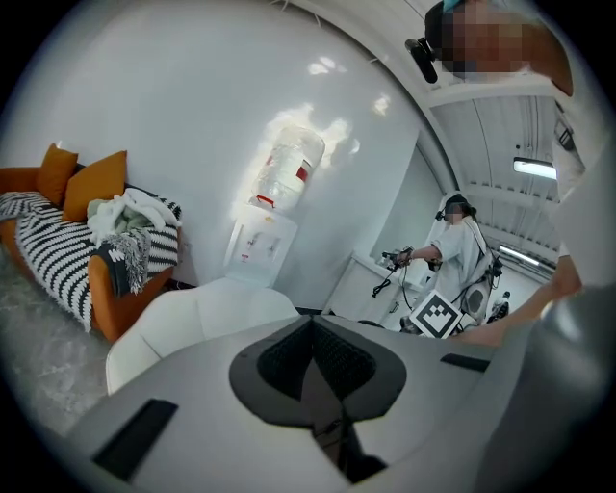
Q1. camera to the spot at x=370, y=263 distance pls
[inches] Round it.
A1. 45 inches

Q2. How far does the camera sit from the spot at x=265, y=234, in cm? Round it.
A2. 69 centimeters

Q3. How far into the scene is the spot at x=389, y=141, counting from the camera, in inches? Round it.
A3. 44 inches

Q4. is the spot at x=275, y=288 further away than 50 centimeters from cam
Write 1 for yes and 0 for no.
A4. 1

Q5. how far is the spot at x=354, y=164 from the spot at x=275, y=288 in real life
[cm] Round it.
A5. 121 centimeters

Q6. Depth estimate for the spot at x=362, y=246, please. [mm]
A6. 1367 millimeters

